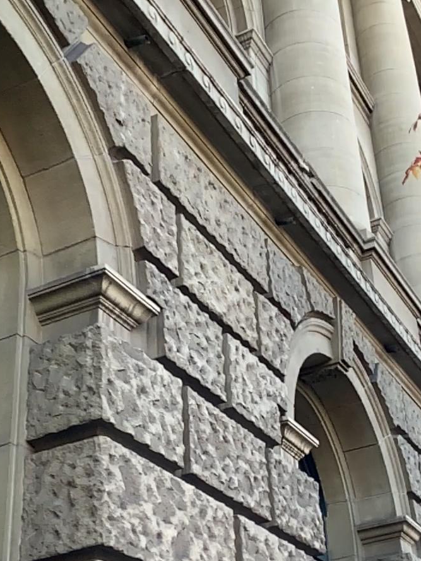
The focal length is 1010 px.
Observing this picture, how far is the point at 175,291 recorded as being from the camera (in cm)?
493

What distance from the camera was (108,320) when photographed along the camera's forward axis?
4.36m

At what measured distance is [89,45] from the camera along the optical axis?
491 cm

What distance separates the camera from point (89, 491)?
3852 mm

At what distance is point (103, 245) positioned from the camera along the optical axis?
455 centimetres

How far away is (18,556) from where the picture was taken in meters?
3.71

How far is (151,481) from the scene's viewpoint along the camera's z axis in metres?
4.18

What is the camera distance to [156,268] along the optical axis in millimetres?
4833
